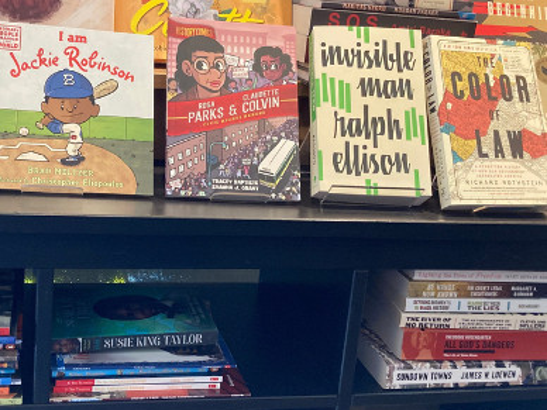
From the camera, how far is the hardcover book near x=231, y=112?
Close to 1.22 m.
Please give distance of the hardcover book near x=231, y=112 from the white book cover near x=368, y=116.
Around 0.15 m.
Say the depth of the white book cover near x=368, y=116.
Depth: 1.23 m.
I want to know how far the surface at x=458, y=189 is from the camera.
Its depth is about 1.20 m.
depth from camera for the surface at x=248, y=395
Looks like 1.18 m.
